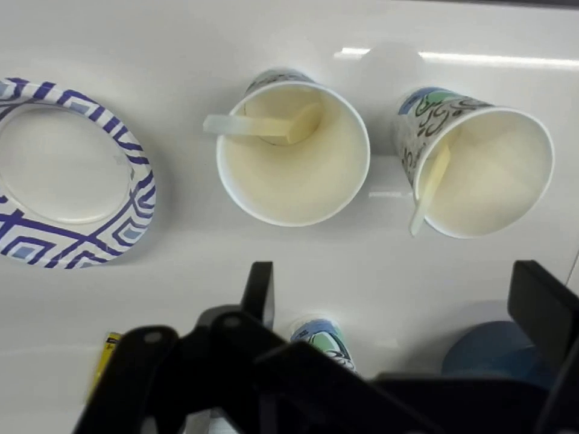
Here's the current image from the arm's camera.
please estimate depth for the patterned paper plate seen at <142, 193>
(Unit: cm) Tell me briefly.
33.5 cm from the camera.
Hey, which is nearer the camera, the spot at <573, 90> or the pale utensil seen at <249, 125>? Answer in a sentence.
The pale utensil seen at <249, 125> sits closer.
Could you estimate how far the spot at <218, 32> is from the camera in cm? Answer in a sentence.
Its depth is about 32.1 cm.
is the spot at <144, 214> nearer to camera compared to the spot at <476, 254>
Yes.
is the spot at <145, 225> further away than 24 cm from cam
Yes.
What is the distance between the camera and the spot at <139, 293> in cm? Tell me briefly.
Roughly 43.0 cm.
